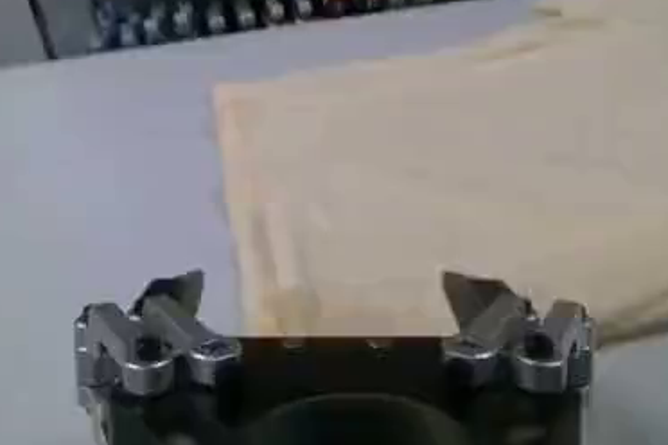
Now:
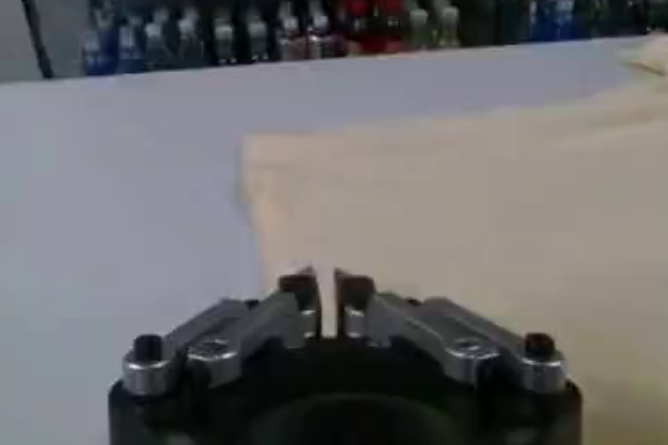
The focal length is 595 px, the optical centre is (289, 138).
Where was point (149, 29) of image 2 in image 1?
[148, 24]
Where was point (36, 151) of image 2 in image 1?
[52, 111]
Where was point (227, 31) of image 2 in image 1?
[219, 21]
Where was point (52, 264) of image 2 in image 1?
[69, 181]
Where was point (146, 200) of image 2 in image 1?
[139, 136]
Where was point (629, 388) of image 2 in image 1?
[474, 219]
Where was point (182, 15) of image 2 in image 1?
[177, 9]
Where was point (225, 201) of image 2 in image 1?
[199, 133]
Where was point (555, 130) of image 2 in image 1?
[466, 65]
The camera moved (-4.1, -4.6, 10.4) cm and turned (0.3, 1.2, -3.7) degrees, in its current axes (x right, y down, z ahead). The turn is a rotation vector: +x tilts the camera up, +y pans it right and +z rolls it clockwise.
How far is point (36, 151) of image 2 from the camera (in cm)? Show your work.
In image 1: (52, 111)
Lens distortion: small
Without the rotation = (52, 111) rotated by (-0.3, -1.2, 3.7) degrees = (40, 98)
Shift in y = 98 - 151 = -53 px
Pixels from centre = 98 - 138 = -40 px
Depth = (focal length * move down - pixels from centre * move ahead) / shift = (595 * (-4.6) - (-40) * 10.4) / (-53) = (-2737 - (-416)) / (-53) = -2321 / (-53) = 43.8 cm
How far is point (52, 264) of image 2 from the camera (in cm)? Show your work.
In image 1: (69, 181)
Lens distortion: small
Without the rotation = (69, 181) rotated by (-0.3, -1.2, 3.7) degrees = (52, 170)
Shift in y = 170 - 264 = -94 px
Pixels from centre = 170 - 138 = 32 px
Depth = (focal length * move down - pixels from centre * move ahead) / shift = (595 * (-4.6) - 32 * 10.4) / (-94) = (-2737 - 332.8) / (-94) = -3069.8 / (-94) = 32.7 cm
